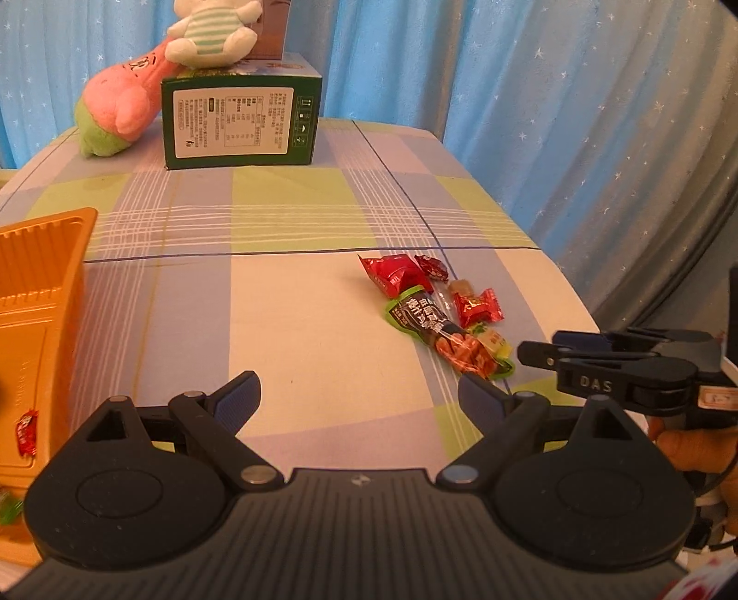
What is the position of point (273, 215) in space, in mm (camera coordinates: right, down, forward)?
(-94, -83, 359)

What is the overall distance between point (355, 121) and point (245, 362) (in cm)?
56.0

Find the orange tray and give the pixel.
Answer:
(41, 295)

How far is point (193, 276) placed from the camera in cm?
28.1

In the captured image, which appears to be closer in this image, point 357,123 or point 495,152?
point 357,123

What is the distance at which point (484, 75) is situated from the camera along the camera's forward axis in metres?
0.63

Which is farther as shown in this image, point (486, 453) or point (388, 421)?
point (388, 421)

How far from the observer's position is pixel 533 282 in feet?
1.22

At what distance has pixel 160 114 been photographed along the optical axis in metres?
0.50

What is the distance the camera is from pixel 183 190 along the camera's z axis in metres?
0.36

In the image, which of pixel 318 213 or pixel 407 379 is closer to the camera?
pixel 407 379

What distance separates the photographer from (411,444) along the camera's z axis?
219mm

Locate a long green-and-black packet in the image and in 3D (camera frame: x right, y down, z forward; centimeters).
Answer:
(433, 331), at (5.9, 3.1, 27.0)

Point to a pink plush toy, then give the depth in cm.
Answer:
(123, 105), 33.5 cm

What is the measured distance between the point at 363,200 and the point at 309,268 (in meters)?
0.14

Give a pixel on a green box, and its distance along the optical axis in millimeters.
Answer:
(240, 125), 380 millimeters

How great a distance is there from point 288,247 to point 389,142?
354mm

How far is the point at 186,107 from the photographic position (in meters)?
0.34

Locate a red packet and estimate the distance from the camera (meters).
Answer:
(392, 274), 0.288 meters

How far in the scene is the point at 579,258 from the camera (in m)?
0.95

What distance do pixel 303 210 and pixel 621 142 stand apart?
88.2cm

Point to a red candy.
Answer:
(25,426)

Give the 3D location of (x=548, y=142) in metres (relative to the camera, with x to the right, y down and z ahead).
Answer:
(0.458, -0.366, 0.694)
